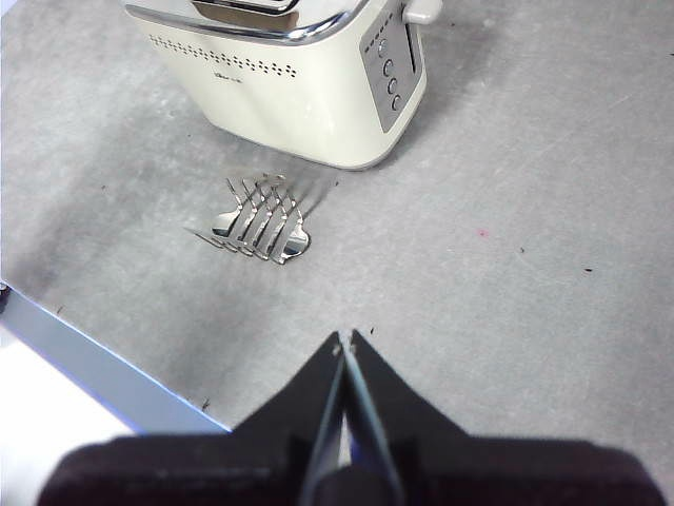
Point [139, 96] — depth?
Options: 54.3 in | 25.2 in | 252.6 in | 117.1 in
25.2 in
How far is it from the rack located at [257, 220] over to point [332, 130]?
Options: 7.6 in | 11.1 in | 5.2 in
5.2 in
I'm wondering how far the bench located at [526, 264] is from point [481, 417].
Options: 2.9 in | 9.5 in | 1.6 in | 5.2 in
5.2 in
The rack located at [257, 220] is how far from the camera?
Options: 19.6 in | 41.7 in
19.6 in
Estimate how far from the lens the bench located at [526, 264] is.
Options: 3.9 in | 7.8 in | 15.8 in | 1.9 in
15.8 in
